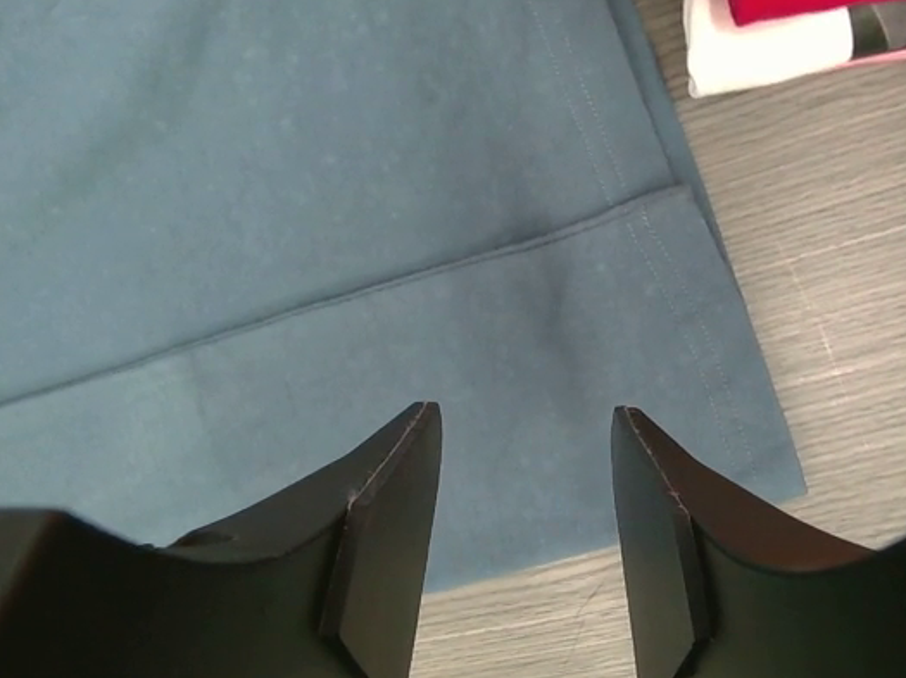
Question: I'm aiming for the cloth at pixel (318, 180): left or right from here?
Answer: left

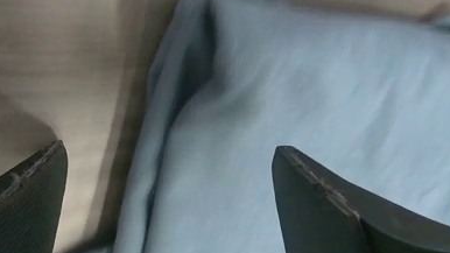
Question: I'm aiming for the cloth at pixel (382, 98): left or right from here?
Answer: right

